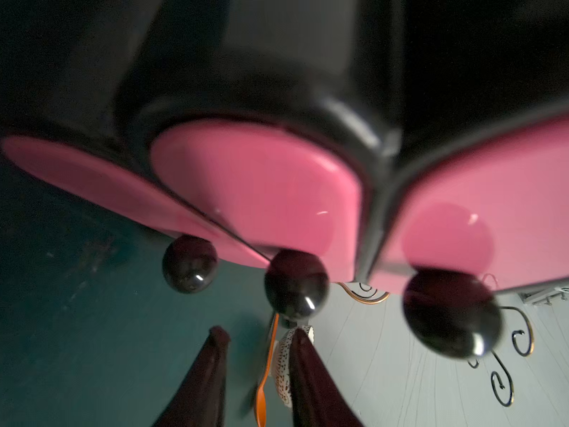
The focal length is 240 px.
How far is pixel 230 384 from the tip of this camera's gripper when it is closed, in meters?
0.206

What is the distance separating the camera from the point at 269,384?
0.367 meters

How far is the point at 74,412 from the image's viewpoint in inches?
3.97

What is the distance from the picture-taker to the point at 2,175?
71 millimetres

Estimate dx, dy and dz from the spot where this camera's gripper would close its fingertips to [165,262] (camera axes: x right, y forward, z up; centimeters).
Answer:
(-4.6, 1.0, 2.7)

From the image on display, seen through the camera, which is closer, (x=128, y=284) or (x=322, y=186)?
(x=322, y=186)

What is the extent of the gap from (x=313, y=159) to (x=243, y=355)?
0.963ft

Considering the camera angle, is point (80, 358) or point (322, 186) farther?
point (80, 358)

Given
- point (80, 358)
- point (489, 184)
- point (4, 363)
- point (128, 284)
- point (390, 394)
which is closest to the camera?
point (489, 184)

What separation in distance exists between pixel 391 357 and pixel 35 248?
2.664ft

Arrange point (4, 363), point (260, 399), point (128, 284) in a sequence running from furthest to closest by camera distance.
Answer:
1. point (260, 399)
2. point (128, 284)
3. point (4, 363)

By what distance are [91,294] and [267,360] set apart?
31.5 cm

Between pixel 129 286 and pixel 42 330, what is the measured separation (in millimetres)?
40

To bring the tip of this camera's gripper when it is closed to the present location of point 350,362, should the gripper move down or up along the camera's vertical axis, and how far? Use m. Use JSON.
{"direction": "down", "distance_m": 0.342}

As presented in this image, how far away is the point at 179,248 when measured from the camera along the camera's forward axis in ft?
0.345

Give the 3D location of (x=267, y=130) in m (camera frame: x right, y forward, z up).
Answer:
(-0.003, 0.044, 0.015)

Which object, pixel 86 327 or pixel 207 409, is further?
pixel 86 327

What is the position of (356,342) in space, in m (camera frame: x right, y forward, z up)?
(0.203, 0.722, -0.348)

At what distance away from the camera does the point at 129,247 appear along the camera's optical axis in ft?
0.399

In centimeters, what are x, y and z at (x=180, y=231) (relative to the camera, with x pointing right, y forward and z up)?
(-5.0, 10.9, -0.8)

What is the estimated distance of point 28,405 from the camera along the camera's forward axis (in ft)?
0.276

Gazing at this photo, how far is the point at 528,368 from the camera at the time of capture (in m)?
0.681

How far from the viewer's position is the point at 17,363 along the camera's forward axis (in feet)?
0.262

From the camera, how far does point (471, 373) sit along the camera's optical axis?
2.222 feet

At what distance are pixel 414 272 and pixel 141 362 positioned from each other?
154 millimetres

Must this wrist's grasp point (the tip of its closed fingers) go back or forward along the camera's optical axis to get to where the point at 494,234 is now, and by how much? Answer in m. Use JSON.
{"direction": "back", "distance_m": 0.033}

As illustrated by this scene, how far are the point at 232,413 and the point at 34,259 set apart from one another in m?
0.265
